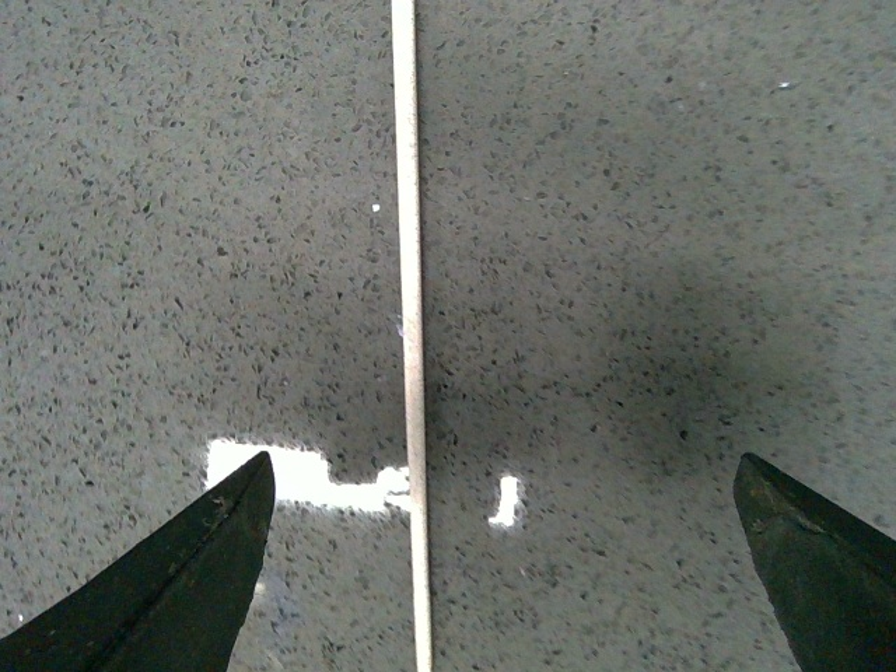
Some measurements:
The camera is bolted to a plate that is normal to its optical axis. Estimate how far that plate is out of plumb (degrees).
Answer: 89 degrees
